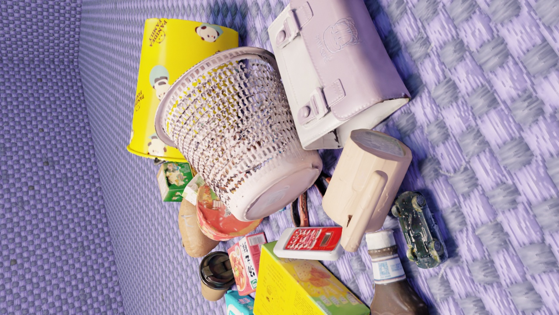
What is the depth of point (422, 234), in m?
0.448
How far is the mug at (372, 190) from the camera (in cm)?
48.2
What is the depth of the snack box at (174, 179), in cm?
107.7
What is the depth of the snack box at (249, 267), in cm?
83.1
